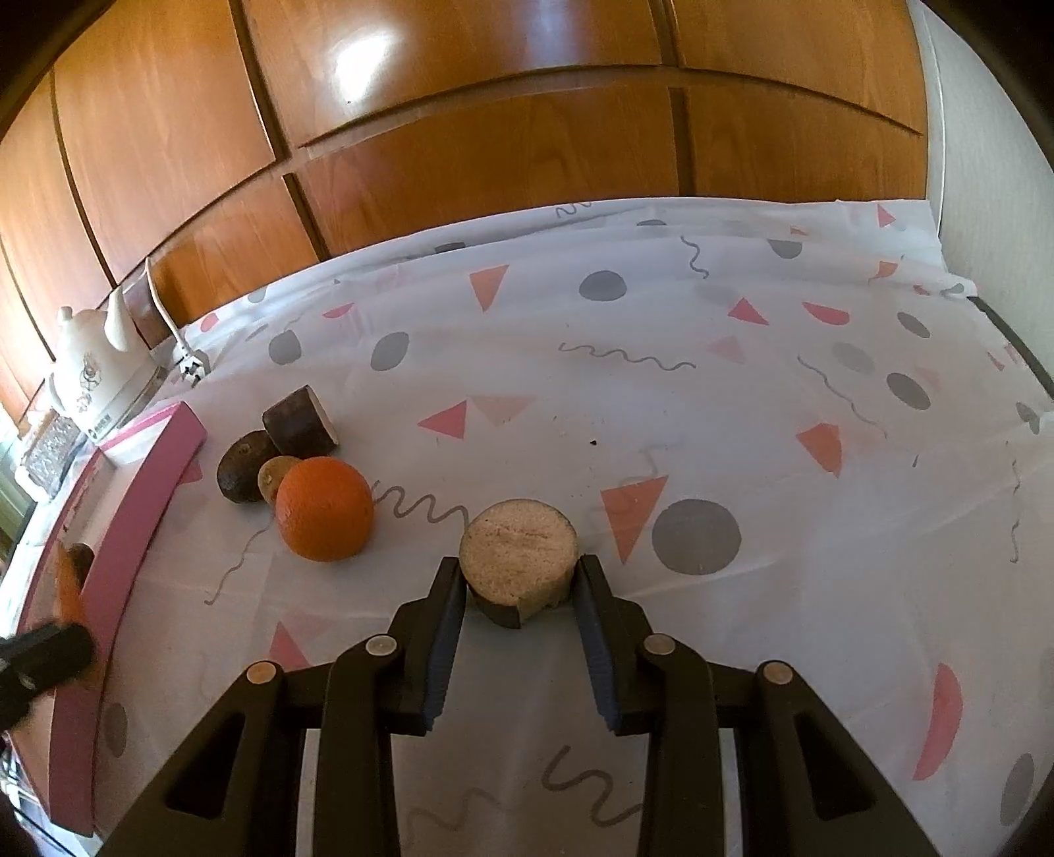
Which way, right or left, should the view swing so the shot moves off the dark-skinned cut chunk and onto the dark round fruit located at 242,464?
left

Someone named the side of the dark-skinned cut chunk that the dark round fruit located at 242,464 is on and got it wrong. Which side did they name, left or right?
right

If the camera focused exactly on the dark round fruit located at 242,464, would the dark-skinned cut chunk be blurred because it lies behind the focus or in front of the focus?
in front of the focus

